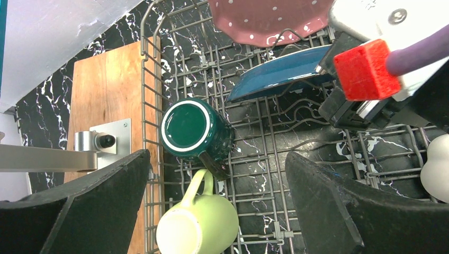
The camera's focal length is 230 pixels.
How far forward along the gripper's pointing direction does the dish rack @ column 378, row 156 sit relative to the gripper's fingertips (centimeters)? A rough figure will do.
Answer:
approx. 8 centimetres
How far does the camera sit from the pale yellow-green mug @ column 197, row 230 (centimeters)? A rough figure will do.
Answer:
approx. 24 centimetres
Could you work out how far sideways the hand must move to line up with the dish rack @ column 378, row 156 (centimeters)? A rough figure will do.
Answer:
21 centimetres to the right
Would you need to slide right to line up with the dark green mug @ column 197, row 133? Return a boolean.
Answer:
false
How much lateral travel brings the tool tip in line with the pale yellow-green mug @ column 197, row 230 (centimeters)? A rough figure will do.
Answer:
2 centimetres to the left
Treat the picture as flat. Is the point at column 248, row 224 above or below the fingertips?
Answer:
below
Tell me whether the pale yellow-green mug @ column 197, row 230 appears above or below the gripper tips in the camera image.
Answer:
below
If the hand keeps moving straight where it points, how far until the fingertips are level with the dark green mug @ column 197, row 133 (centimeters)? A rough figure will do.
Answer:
approx. 10 centimetres
